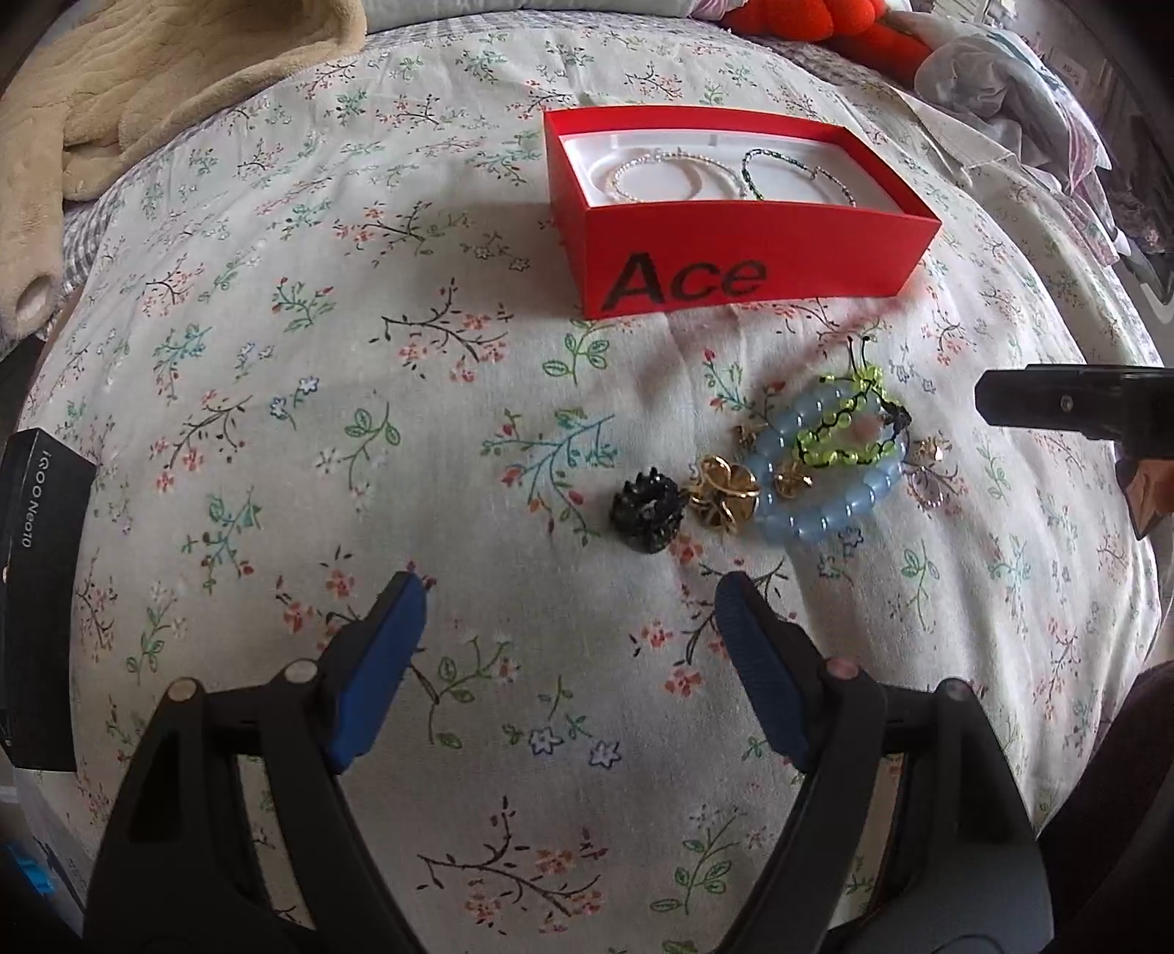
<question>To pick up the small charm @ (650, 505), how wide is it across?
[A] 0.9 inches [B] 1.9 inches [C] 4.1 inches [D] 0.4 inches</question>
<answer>[A] 0.9 inches</answer>
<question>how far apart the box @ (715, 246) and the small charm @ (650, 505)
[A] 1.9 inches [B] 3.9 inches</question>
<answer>[B] 3.9 inches</answer>
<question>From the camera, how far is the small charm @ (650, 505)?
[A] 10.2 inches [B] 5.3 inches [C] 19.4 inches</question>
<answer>[B] 5.3 inches</answer>
